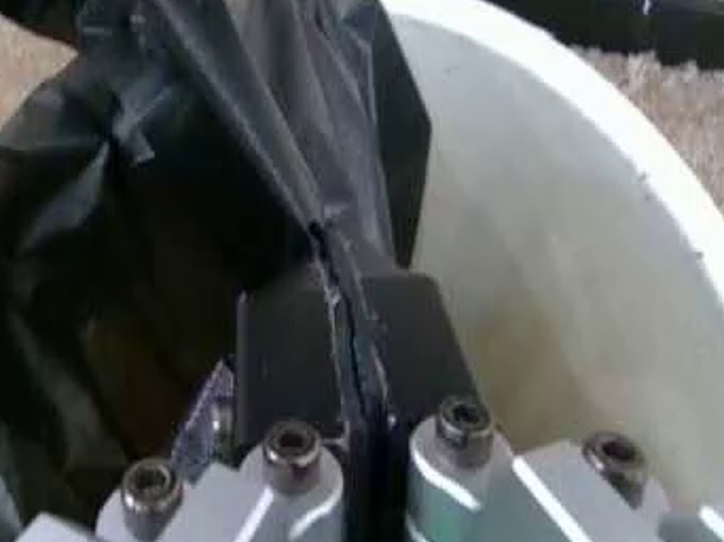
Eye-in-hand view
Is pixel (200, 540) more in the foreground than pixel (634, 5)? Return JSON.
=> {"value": true}
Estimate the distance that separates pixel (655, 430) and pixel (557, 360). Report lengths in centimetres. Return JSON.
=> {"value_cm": 4.5}
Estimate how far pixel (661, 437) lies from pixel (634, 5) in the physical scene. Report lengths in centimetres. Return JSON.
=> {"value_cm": 36.9}
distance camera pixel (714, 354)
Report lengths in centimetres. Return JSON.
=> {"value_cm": 21.4}
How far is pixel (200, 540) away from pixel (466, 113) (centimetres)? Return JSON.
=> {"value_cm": 20.0}
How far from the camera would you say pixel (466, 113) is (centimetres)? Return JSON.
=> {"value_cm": 25.3}
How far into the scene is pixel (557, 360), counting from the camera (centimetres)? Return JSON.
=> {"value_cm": 28.5}
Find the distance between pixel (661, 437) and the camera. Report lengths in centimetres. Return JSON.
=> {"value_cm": 24.6}
